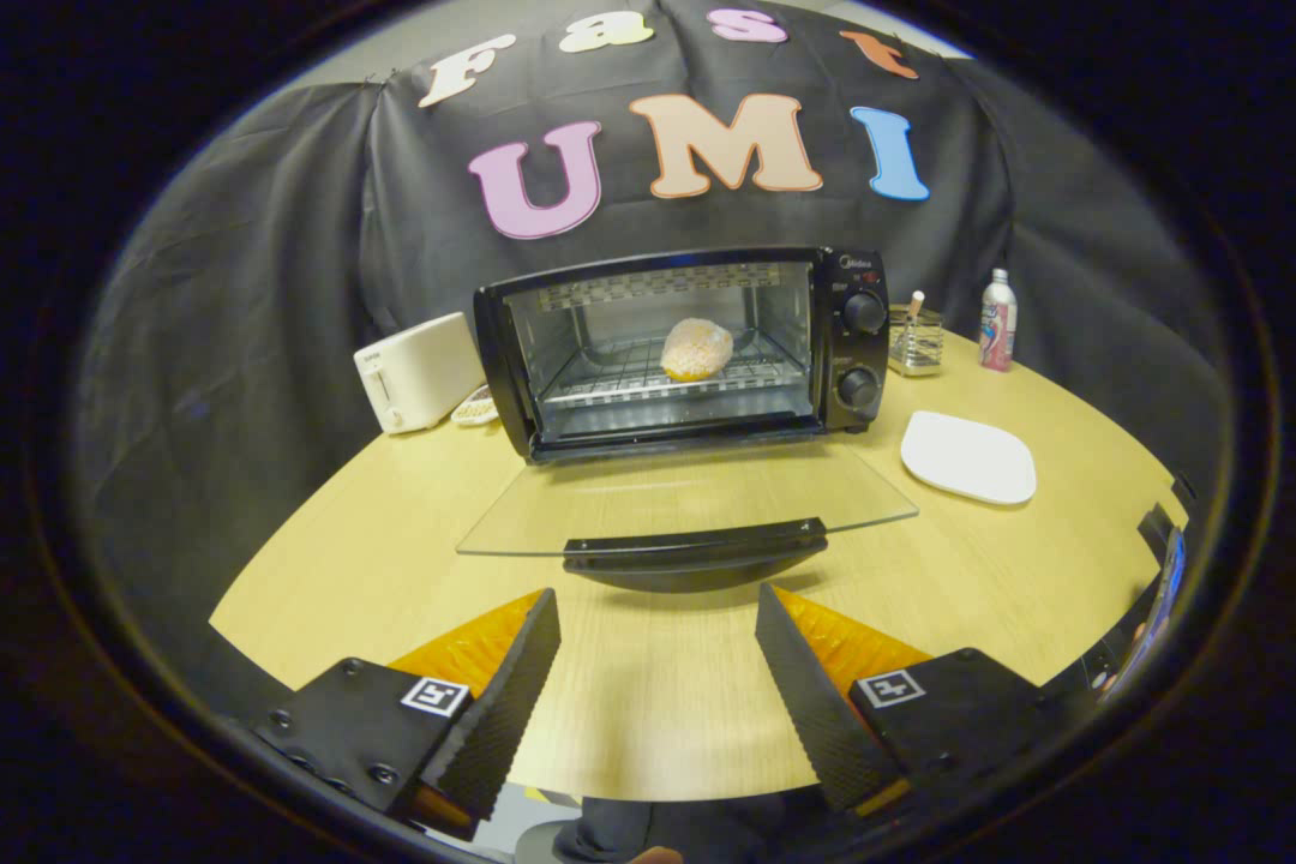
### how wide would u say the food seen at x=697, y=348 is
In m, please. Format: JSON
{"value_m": 0.058}

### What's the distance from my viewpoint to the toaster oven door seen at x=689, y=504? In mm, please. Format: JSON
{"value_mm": 302}

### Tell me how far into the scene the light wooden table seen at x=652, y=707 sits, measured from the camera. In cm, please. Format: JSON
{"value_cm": 15.5}

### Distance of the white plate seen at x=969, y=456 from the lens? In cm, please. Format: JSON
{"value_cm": 28.3}

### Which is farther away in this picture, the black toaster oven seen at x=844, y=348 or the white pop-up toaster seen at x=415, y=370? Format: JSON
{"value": "white pop-up toaster"}

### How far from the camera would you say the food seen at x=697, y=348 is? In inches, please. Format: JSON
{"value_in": 12.4}

